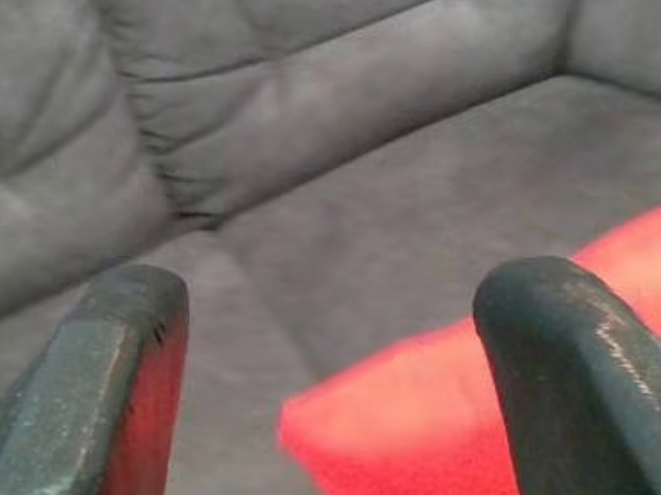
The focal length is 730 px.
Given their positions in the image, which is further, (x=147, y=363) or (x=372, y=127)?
(x=372, y=127)

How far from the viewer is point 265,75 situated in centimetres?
74.1

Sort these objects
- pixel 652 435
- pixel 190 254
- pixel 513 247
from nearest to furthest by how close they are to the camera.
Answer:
1. pixel 652 435
2. pixel 513 247
3. pixel 190 254

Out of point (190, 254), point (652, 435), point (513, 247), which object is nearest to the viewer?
point (652, 435)

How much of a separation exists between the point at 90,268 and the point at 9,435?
2.210ft

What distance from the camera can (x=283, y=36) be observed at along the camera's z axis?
73.6 centimetres

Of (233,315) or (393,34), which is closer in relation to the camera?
(233,315)

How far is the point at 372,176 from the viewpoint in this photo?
0.764 meters

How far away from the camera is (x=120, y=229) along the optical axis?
71.0 centimetres

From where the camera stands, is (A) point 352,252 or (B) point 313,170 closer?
(A) point 352,252

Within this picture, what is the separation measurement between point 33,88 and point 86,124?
5.8 centimetres

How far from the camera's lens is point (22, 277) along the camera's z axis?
0.671 m

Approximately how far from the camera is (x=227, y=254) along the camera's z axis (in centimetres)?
71.1

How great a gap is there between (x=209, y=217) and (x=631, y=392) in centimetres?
71.4

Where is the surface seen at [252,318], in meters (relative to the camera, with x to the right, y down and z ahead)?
(-0.065, 0.059, 0.601)

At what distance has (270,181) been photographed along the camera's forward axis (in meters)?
0.766

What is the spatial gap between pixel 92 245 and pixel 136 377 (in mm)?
666

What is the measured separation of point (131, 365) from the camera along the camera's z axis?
0.068 metres

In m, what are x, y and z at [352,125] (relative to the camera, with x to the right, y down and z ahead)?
(0.023, -0.130, 0.782)

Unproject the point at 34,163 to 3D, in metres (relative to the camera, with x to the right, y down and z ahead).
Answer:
(-0.280, -0.080, 0.672)

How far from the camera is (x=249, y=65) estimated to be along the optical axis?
73.3 cm

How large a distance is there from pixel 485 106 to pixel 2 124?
515 mm

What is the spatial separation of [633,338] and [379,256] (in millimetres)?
555
